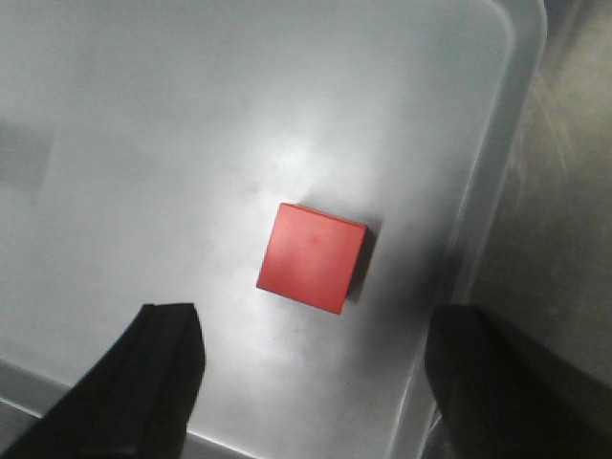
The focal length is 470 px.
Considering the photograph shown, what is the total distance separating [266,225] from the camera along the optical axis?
22.6 cm

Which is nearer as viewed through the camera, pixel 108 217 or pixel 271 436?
pixel 271 436

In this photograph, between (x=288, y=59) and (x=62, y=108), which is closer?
(x=288, y=59)

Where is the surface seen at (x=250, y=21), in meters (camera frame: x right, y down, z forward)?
(-0.028, -0.093, 0.229)

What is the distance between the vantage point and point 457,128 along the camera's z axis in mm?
213

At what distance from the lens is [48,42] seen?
0.248m

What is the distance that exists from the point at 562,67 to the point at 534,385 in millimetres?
174

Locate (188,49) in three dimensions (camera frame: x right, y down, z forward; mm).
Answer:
(-58, -81, 235)

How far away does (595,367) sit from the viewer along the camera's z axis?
0.212 metres

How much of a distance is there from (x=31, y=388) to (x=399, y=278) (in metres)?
0.188

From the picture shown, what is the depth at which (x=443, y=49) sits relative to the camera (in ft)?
0.706

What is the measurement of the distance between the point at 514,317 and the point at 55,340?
0.226 m

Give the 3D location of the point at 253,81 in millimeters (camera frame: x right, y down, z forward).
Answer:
(-26, -64, 229)

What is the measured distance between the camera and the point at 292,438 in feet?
0.729

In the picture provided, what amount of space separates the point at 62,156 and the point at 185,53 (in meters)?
0.084

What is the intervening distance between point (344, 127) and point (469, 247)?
0.255 ft

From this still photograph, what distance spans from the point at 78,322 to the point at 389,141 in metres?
0.182

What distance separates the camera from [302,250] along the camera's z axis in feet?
0.621

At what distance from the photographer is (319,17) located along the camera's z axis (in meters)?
0.224

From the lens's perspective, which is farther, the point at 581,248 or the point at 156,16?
the point at 156,16

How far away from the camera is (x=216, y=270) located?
0.233 metres
